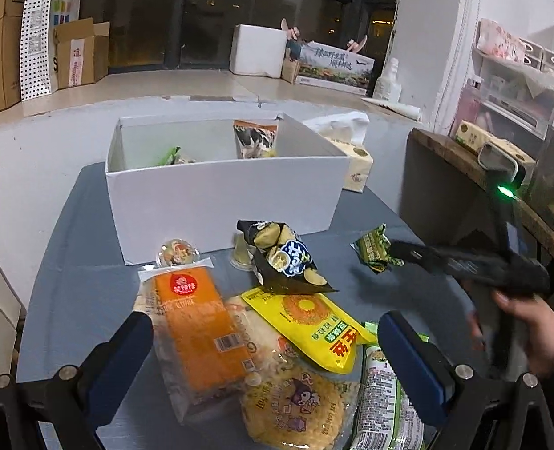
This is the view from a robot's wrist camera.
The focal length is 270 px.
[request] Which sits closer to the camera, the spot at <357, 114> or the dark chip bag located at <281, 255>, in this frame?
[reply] the dark chip bag located at <281, 255>
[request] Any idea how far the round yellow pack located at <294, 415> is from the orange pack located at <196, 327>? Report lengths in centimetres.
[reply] around 10.8cm
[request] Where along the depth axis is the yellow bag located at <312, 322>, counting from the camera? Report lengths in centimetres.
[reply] around 24.2cm
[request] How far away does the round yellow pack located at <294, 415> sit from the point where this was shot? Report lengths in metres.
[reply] around 0.172m
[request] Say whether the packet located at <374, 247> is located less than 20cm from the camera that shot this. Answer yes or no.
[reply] no
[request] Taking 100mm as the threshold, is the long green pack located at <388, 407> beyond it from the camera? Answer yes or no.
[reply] yes
